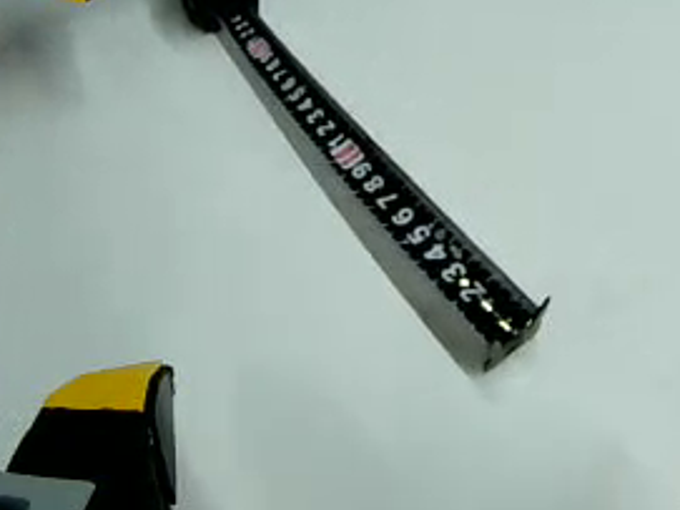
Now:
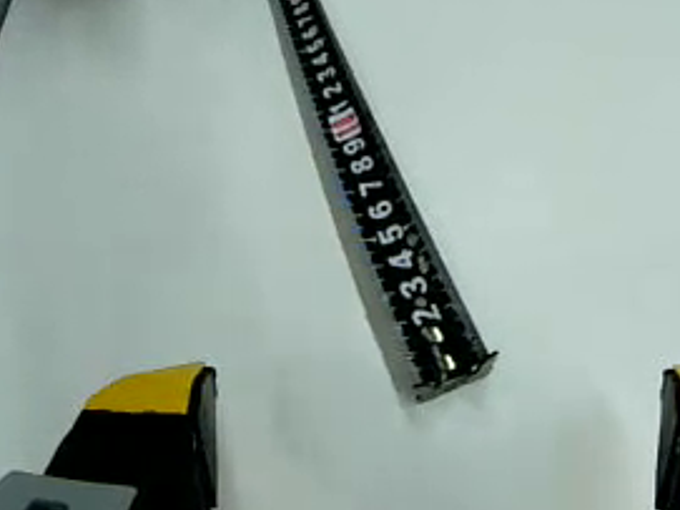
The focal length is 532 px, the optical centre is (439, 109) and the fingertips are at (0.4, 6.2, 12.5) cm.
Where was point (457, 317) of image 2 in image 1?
[501, 285]
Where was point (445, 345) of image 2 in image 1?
[496, 312]
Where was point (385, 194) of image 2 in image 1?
[403, 203]
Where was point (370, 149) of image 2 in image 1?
[377, 169]
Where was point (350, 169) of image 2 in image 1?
[363, 189]
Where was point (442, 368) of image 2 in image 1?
[503, 330]
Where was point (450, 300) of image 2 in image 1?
[491, 273]
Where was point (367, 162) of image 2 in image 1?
[378, 180]
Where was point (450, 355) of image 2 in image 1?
[504, 319]
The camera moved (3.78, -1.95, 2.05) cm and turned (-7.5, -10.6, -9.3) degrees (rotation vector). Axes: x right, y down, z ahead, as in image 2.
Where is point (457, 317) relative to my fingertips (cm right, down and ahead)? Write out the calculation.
Same point in image 1: (501, 285)
Lens distortion: small
Corrected for the turn = (501, 285) rotated by (7.5, 10.6, 9.3) degrees = (576, 231)
Shift in x = 576 - 457 = 119 px
Pixels from centre = 576 - 439 = 137 px
Depth = (focal length × move right - pixels from centre × move ahead) / shift = (532 × 3.78 - 137 × 2.05) / 119 = (2010.96 - 280.85) / 119 = 1730.11 / 119 = 14.5 cm
Right of the camera ≈ 0.5 cm
Down from the camera ≈ 6.0 cm
From the fingertips = (right, down, depth) - fingertips = (0.5, 6.0, 14.5) - (0.4, 6.2, 12.5) = (0.1, -0.2, 2.0) cm
Would closing now pinch that exact spot? no
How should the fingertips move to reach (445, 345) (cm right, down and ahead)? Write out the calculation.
Same point in image 1: (496, 312)
Lens distortion: large, but it mostly cancels out here
Corrected for the turn = (496, 312) rotated by (7.5, 10.6, 9.3) degrees = (566, 255)
Shift in x = 566 - 445 = 121 px
Pixels from centre = 566 - 439 = 127 px
Depth = (focal length × move right - pixels from centre × move ahead) / shift = (532 × 3.78 - 127 × 2.05) / 121 = (2010.96 - 260.35) / 121 = 1750.61 / 121 = 14.5 cm
Right of the camera ≈ 0.2 cm
Down from the camera ≈ 6.9 cm
From the fingertips = (right, down, depth) - fingertips = (0.2, 6.9, 14.5) - (0.4, 6.2, 12.5) = (-0.2, 0.7, 2.0) cm
Would closing now pinch that exact spot? no
